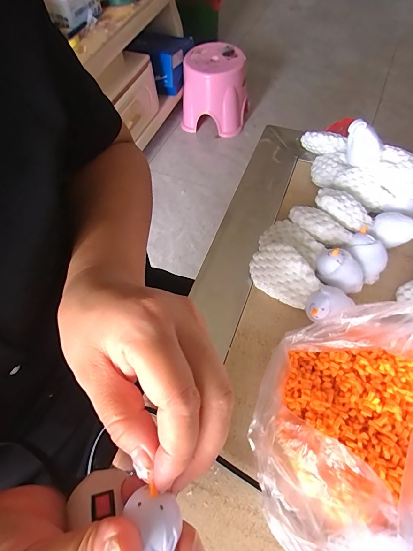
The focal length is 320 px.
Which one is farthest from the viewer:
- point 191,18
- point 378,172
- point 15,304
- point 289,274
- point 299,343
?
point 191,18

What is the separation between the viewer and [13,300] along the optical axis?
7.85 inches

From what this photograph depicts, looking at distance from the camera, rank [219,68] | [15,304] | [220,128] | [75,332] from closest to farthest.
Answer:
[75,332] → [15,304] → [219,68] → [220,128]

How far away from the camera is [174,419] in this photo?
12.7 centimetres

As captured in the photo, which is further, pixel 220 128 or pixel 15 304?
pixel 220 128

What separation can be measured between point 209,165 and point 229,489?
1330mm

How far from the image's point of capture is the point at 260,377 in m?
0.247

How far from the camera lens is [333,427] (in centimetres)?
20.9

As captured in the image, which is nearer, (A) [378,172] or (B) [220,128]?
(A) [378,172]

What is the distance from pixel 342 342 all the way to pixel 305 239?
0.096 m

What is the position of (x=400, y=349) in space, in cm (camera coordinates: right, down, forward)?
(13.5, 5.1, 22.4)

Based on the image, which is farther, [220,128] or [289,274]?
[220,128]

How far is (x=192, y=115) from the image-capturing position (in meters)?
1.430

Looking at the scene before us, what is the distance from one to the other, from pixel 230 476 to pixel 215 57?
1.496 meters

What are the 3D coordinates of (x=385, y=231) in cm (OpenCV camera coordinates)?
(15.2, -3.8, 27.4)

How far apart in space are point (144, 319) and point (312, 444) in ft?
0.456

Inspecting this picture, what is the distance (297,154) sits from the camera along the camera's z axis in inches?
14.46

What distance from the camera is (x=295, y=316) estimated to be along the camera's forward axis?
0.270 metres

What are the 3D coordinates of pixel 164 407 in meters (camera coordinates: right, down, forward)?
(-0.017, 0.052, 0.128)

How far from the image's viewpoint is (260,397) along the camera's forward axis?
0.217 metres

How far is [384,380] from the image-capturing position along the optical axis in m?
0.222

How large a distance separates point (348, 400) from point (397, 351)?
4.8 cm

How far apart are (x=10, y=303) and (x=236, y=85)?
1393 mm
